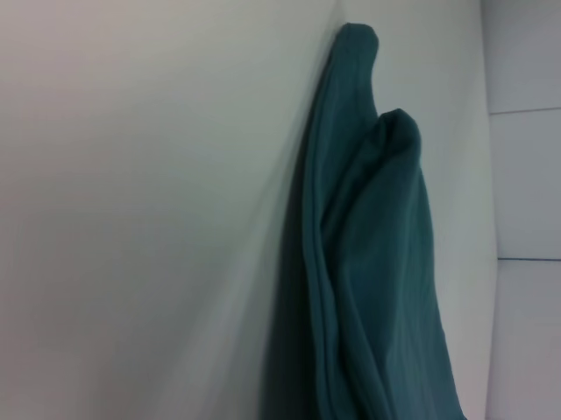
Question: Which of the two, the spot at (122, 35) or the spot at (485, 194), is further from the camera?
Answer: The spot at (485, 194).

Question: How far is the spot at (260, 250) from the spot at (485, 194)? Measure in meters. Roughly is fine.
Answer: 0.82 metres.

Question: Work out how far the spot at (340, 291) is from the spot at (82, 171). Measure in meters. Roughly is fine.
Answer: 0.13 metres.

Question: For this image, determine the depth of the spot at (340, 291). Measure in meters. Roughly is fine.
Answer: 0.22 metres.

